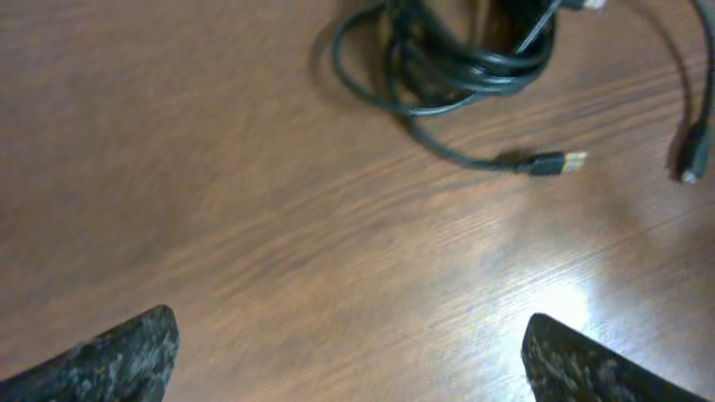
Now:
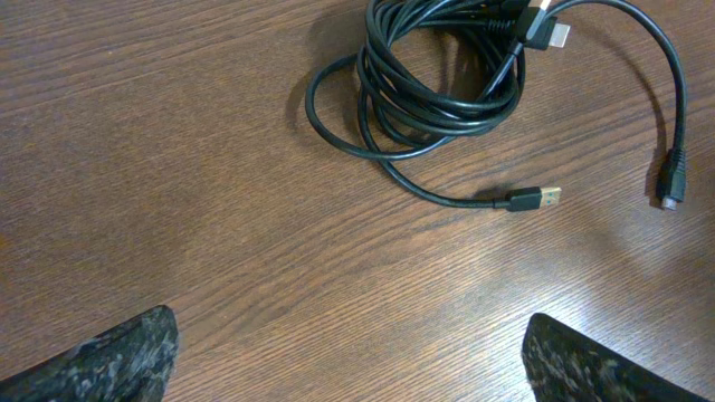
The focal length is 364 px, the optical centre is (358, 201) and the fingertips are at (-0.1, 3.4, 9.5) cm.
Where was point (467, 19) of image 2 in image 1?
out of view
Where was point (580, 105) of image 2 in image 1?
[607, 73]
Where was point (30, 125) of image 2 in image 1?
[40, 59]
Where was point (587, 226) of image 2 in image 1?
[605, 195]
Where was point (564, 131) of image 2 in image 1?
[590, 98]
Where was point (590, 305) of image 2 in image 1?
[602, 274]
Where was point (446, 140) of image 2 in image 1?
[474, 99]
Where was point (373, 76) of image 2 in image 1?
[404, 28]
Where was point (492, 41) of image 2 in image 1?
[524, 1]
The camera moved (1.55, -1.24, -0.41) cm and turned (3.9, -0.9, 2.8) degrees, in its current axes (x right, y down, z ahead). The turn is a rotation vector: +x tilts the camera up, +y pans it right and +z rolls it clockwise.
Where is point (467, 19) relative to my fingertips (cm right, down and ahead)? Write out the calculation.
Same point in image 1: out of view, so can't triangulate
Depth by eye ≈ 25.1 cm
Right of the camera ≈ 7.6 cm
Down from the camera ≈ -12.7 cm
Offset = (right, down, depth) - fingertips = (7.6, -12.7, 25.1) - (-0.1, 3.4, 9.5) = (7.7, -16.1, 15.6) cm
Between the fingers? no
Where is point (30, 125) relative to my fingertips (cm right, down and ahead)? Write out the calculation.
Same point in image 1: (40, 59)
Lens distortion: small
Without the rotation = (40, 59) rotated by (-3.9, 0.9, -2.8) degrees = (51, 103)
Shift in y = 103 - 125 = -22 px
Pixels from centre = 103 - 201 = -98 px
Depth = (focal length · move down - pixels from centre · move ahead) / shift = (364 · (-1.24) - (-98) · (-0.41)) / (-22) = (-451.36 - 40.18) / (-22) = -491.54 / (-22) = 22.3 cm
Right of the camera ≈ -20.4 cm
Down from the camera ≈ -4.7 cm
Offset = (right, down, depth) - fingertips = (-20.4, -4.7, 22.3) - (-0.1, 3.4, 9.5) = (-20.3, -8.1, 12.8) cm
Between the fingers? no
